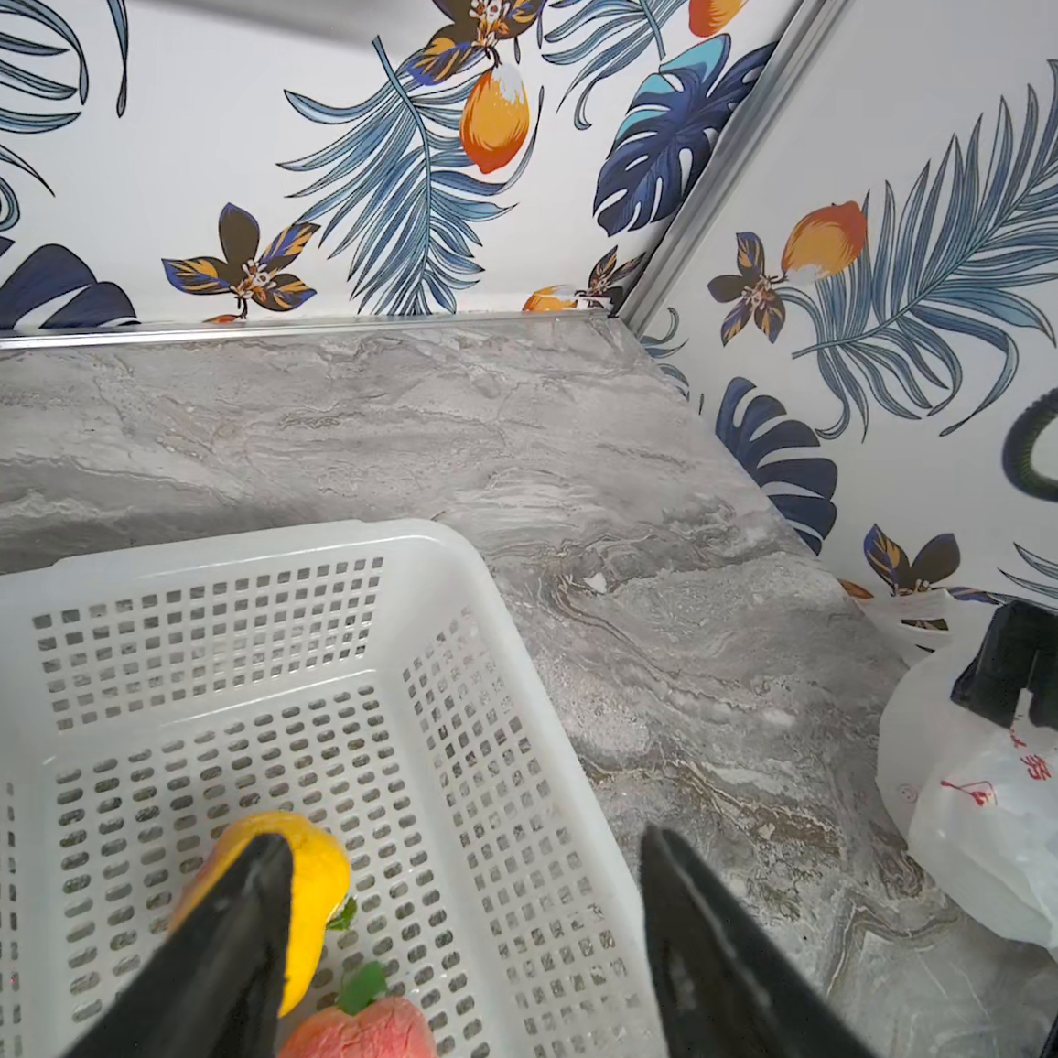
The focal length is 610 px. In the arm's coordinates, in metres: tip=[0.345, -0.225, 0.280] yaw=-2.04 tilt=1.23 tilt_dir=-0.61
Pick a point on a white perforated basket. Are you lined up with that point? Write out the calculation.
White perforated basket: at (102, 703)
Where the gripper would land if lowered vertically: (261, 1027)
Offset right in the picture ≈ -0.108 m
Offset up in the picture ≈ 0.117 m
Picture right, in the arm's axes = (cos(yaw), sin(yaw)) = (cos(-2.04), sin(-2.04)) = (-0.452, -0.892)
Picture up, in the arm's axes = (-sin(yaw), cos(yaw)) = (0.892, -0.452)
Move = offset right × picture right + offset up × picture up = -0.108 × (-0.452, -0.892) + 0.117 × (0.892, -0.452) = (0.153, 0.043) m
Goal = tip + move = (0.345, -0.225) + (0.153, 0.043) = (0.498, -0.182) m
Length of the move = √(0.153² + 0.043²) = 0.159 m
Lined up (within 0.02 m)? 0.159 ≥ 0.02, so no
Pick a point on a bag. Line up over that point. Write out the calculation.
Bag: at (1023, 829)
Where the gripper would land if lowered vertically: (261, 1027)
Offset right in the picture ≈ 0.381 m
Offset up in the picture ≈ 0.082 m
Picture right, in the arm's axes = (cos(yaw), sin(yaw)) = (cos(-2.04), sin(-2.04)) = (-0.452, -0.892)
Picture up, in the arm's axes = (-sin(yaw), cos(yaw)) = (0.892, -0.452)
Move = offset right × picture right + offset up × picture up = 0.381 × (-0.452, -0.892) + 0.082 × (0.892, -0.452) = (-0.099, -0.377) m
Goal = tip + move = (0.345, -0.225) + (-0.099, -0.377) = (0.246, -0.602) m
Length of the move = √((-0.099)² + (-0.377)²) = 0.390 m
Lined up already (within 0.02 m)? 0.390 ≥ 0.02, so no
